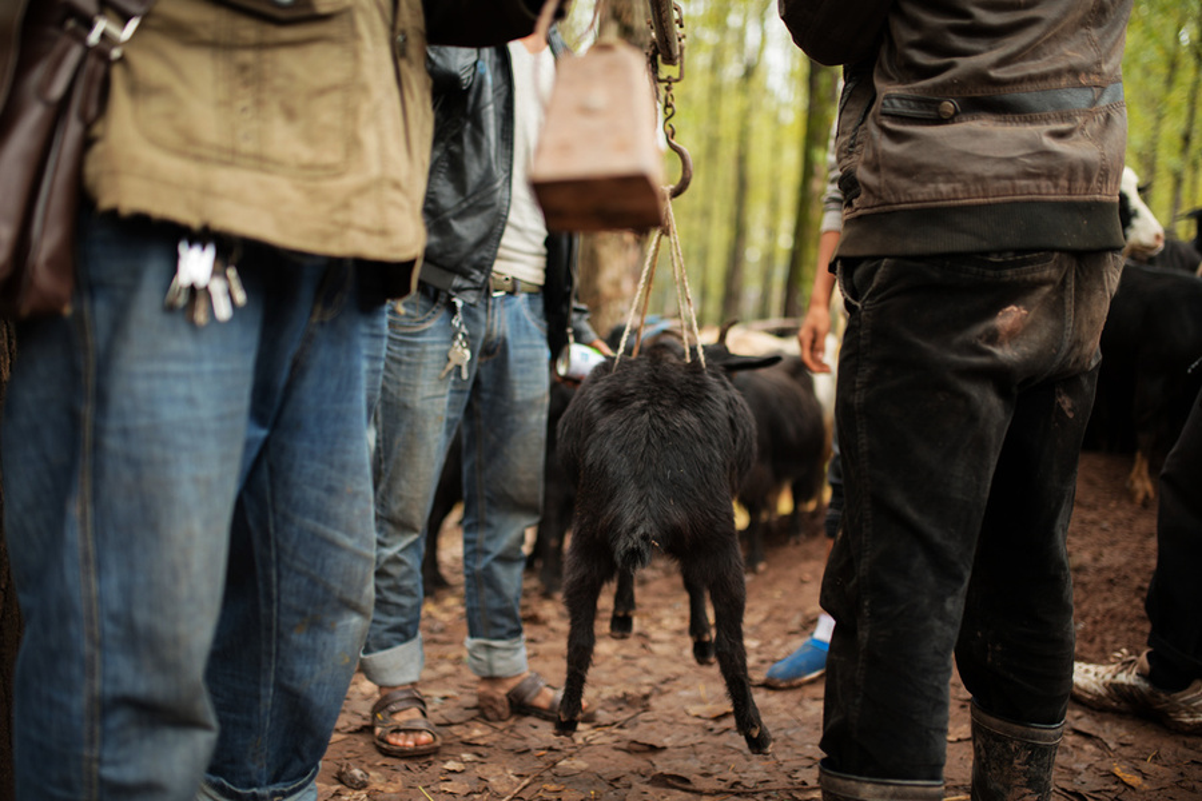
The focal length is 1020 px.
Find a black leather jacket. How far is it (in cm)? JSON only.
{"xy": [484, 187], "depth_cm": 197.8}
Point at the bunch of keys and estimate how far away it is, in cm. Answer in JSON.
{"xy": [205, 283], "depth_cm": 109.6}
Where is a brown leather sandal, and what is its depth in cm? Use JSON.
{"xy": [405, 725], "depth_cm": 197.1}
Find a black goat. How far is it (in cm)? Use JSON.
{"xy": [664, 501], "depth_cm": 176.0}
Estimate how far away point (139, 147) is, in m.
1.04
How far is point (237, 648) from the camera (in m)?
1.29
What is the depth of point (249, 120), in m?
1.10
